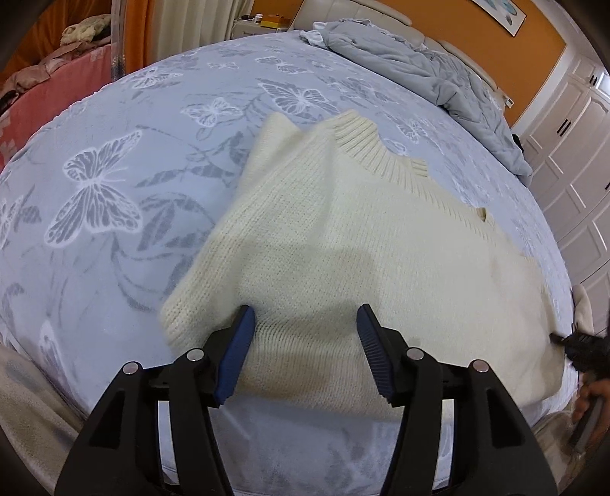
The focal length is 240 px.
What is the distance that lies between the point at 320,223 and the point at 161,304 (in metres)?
0.112

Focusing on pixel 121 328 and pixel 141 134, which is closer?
pixel 121 328

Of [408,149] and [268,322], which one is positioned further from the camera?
[408,149]

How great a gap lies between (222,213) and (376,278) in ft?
0.384

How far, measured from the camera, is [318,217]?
0.500 feet

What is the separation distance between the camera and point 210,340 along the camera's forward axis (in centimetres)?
8.5

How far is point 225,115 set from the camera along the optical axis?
0.226 metres

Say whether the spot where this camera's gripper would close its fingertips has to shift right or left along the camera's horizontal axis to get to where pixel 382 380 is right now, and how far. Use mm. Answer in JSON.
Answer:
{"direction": "right", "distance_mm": 30}

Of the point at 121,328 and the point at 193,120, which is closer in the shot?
the point at 121,328

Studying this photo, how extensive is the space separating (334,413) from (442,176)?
1.237 ft

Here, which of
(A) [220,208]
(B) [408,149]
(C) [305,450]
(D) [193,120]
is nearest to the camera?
(C) [305,450]

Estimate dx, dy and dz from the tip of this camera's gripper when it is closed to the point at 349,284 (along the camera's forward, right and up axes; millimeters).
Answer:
(15, 29, 12)

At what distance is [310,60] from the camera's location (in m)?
0.512

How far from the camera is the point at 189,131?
0.195 metres

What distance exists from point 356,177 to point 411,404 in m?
0.175

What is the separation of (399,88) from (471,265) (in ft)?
2.844

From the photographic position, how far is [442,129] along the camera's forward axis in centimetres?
56.1

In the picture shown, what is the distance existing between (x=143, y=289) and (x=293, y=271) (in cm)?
9.3

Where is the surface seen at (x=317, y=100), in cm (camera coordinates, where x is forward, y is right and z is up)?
(32.7, 2.1, 23.9)

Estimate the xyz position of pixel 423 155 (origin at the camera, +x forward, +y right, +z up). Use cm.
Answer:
(35.2, 20.9, 16.4)

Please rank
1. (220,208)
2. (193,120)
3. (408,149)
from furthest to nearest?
(408,149) > (193,120) > (220,208)

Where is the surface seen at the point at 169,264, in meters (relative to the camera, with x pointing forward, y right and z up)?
(0.128, -0.083, -0.010)

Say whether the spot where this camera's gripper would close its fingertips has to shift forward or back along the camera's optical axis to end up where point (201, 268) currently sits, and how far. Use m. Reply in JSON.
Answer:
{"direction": "back", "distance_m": 0.023}

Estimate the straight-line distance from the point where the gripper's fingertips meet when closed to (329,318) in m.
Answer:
0.016

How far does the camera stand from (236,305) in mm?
116

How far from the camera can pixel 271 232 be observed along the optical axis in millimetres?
132

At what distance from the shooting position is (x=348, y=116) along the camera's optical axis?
0.211m
